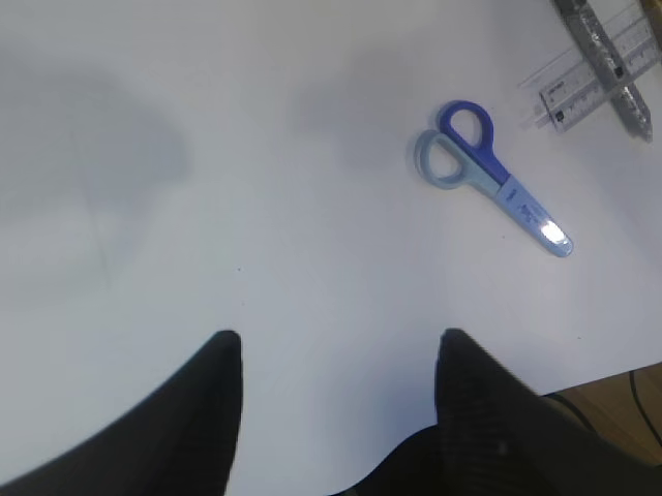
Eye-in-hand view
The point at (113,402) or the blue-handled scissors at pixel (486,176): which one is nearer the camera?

point at (113,402)

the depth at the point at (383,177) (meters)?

0.261

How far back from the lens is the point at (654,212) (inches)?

12.5

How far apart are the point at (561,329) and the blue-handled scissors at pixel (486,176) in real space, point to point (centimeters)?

11.0

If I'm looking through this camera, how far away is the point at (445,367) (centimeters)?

11.0

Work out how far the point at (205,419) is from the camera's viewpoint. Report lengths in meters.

0.089

